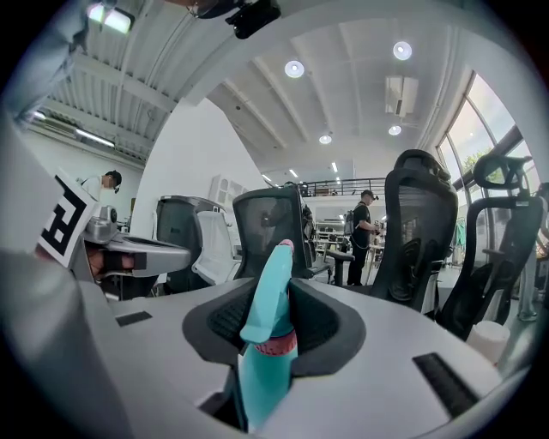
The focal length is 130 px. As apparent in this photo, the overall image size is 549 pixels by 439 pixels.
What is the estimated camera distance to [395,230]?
1.099 ft

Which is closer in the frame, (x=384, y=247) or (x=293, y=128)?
(x=384, y=247)

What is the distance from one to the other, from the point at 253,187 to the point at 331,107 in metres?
3.95

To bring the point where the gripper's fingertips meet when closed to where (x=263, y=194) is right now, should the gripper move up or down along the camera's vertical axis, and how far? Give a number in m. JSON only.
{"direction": "up", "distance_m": 0.155}

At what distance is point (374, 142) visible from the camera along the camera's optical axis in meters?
3.88

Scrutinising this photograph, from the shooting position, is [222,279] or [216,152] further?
[216,152]

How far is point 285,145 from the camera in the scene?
604.6cm

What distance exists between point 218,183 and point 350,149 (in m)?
5.07

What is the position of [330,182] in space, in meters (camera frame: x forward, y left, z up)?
(4.782, -2.192, 1.380)

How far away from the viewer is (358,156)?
14.210ft

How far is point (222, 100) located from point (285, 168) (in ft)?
13.36

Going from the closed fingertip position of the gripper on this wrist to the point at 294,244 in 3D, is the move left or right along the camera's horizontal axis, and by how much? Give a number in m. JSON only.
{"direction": "right", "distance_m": 0.090}

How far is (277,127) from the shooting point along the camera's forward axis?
5.07 meters

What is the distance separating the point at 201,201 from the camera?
1204mm

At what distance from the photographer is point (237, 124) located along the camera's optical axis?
4.90 meters

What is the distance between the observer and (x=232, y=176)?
3079 millimetres

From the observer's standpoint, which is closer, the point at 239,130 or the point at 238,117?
the point at 238,117

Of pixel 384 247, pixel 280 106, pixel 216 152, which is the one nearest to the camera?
pixel 384 247

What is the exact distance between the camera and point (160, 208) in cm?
112.9

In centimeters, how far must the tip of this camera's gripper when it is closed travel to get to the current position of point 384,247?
48.0

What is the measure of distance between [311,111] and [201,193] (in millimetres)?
4873

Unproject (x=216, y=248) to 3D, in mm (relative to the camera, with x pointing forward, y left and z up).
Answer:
(923, 442, -235)

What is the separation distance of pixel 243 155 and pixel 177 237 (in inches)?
120.60

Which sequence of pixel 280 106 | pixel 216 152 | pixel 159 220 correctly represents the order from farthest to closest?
pixel 280 106
pixel 216 152
pixel 159 220

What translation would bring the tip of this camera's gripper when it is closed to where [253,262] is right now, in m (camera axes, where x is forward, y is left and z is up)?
(0.646, 0.122, -0.221)

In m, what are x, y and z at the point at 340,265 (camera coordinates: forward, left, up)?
(0.595, -0.335, -0.244)

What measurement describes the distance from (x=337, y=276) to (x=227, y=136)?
11.865ft
